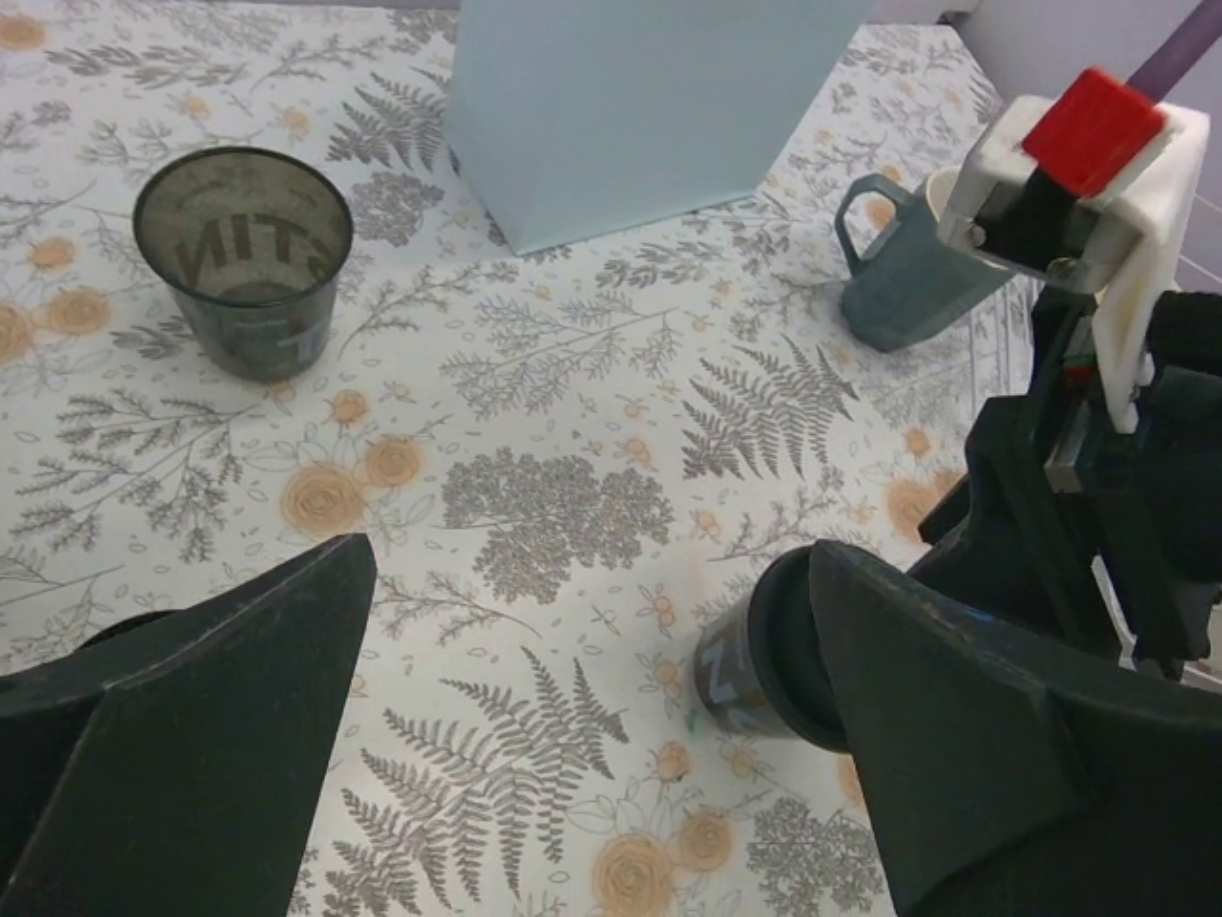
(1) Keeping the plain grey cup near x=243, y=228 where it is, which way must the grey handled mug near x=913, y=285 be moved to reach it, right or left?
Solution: left
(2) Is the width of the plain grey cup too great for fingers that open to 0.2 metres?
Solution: nope
